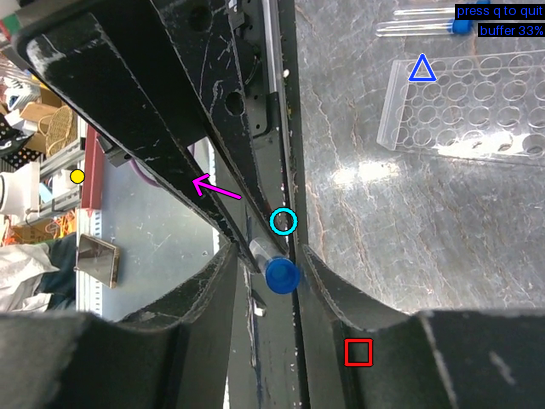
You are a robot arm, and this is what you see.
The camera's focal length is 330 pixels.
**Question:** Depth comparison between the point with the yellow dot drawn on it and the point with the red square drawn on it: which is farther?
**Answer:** point with the yellow dot drawn on it

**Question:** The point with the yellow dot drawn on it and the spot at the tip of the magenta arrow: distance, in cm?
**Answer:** 78.4

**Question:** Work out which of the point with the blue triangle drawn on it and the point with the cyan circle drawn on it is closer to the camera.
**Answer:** point with the blue triangle drawn on it

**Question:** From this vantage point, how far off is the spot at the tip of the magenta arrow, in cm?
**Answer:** 13.3

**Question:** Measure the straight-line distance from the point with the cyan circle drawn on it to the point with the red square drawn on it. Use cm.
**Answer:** 35.1

